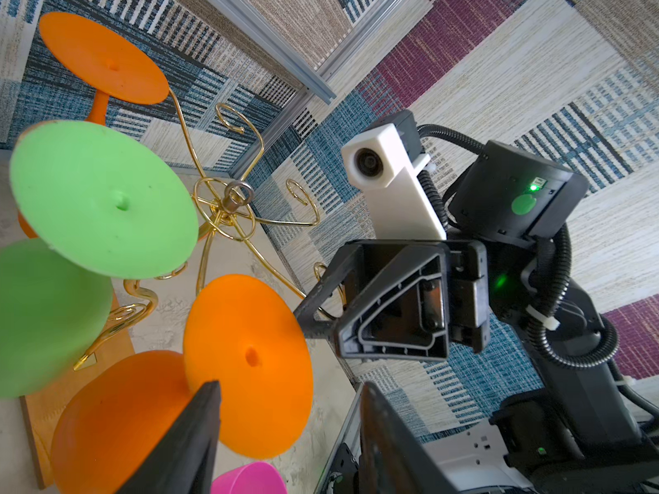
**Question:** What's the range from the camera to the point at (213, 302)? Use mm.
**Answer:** about 125mm

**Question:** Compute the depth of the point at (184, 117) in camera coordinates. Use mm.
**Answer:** about 578mm

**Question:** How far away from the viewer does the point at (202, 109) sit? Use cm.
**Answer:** about 59.5cm

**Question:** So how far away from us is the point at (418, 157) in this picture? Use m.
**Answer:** about 0.189m

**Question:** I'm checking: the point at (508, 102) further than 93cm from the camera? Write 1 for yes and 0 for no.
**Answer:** 0

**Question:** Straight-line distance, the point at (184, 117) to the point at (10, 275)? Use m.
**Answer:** about 0.564m

